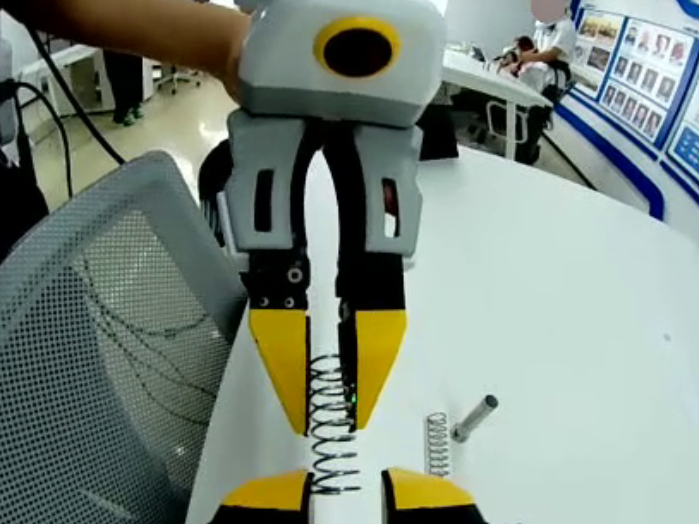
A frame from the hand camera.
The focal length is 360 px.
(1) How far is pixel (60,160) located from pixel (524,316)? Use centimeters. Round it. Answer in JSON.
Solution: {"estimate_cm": 312}
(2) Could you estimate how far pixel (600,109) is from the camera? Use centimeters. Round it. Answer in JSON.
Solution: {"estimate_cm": 271}
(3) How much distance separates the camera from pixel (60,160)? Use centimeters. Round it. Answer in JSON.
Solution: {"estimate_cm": 209}
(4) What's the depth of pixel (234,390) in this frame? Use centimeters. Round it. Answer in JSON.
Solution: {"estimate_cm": 26}
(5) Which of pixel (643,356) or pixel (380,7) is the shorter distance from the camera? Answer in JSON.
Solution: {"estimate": "pixel (380,7)"}
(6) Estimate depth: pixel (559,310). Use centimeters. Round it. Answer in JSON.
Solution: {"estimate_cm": 39}
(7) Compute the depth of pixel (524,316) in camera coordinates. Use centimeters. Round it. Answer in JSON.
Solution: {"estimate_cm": 37}
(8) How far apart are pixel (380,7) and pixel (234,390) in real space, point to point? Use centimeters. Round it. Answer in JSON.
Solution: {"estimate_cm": 27}
